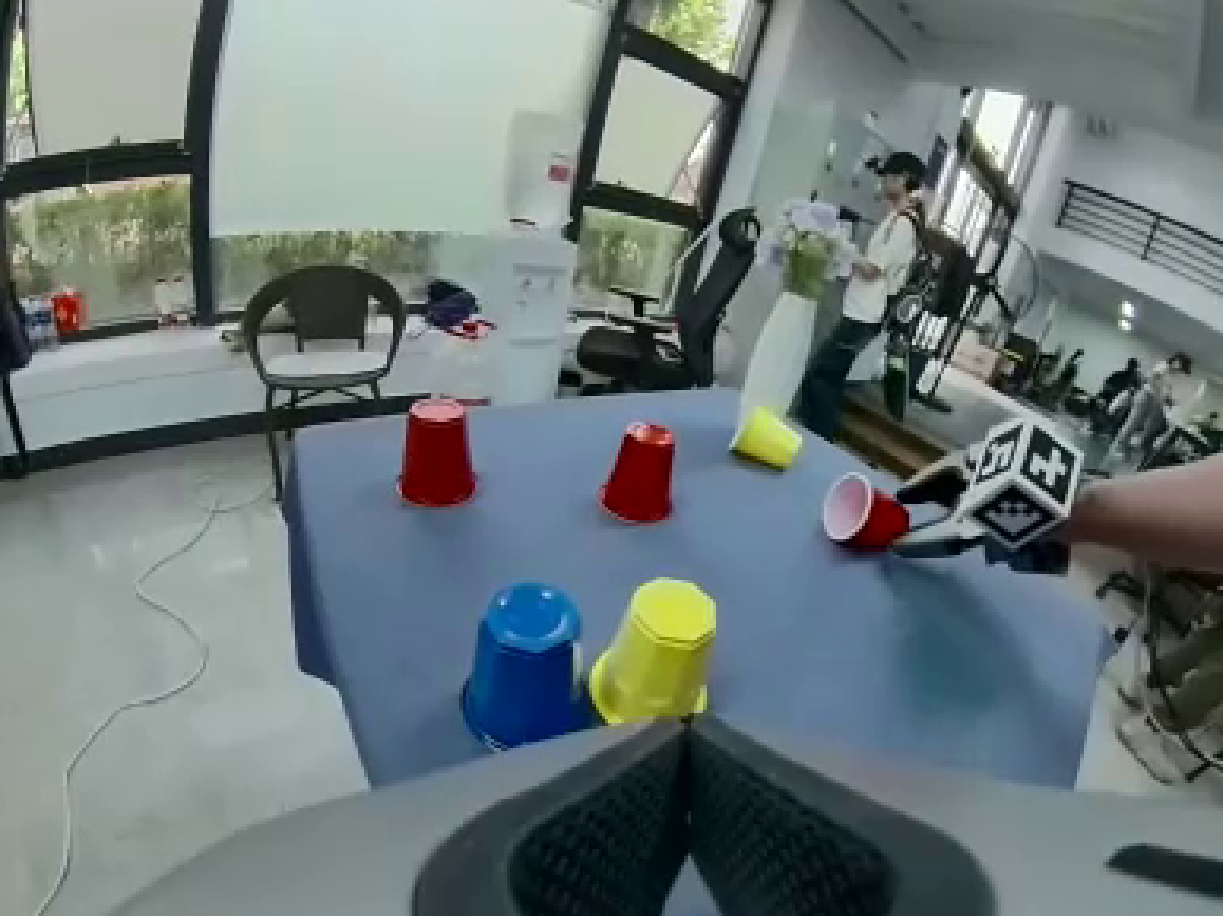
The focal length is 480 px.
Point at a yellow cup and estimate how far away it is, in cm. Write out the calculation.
Pixel: (651, 673)
Edge pixels: (606, 651), (711, 651)
Size in the image = 711 − 606 = 105 px
Actual size ≈ 6.0 cm
Distance = focal length × actual size / size in the image = 480 × 6.0 / 105 = 27.4 cm
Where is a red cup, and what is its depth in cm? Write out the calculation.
Pixel: (638, 486)
Edge pixels: (633, 521), (640, 423)
Size in the image = √((640 − 633)² + (521 − 423)²) = 98 px
Actual size ≈ 9.3 cm
Distance = focal length × actual size / size in the image = 480 × 9.3 / 98 = 45.6 cm
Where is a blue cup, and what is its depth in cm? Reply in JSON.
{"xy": [524, 679], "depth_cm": 21.8}
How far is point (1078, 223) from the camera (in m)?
4.661
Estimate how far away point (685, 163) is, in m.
2.593
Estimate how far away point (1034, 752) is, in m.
0.305
